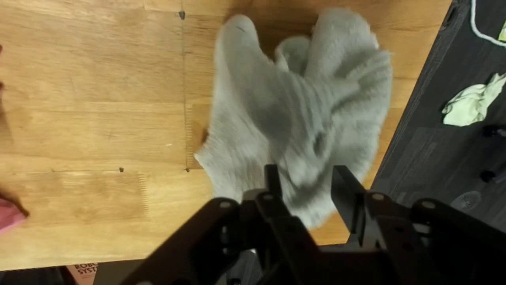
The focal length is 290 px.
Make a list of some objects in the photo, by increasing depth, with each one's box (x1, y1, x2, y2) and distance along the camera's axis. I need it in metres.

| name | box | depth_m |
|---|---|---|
| pink cloth | [0, 199, 26, 234] | 0.295 |
| pale green cloth | [442, 74, 506, 126] | 1.169 |

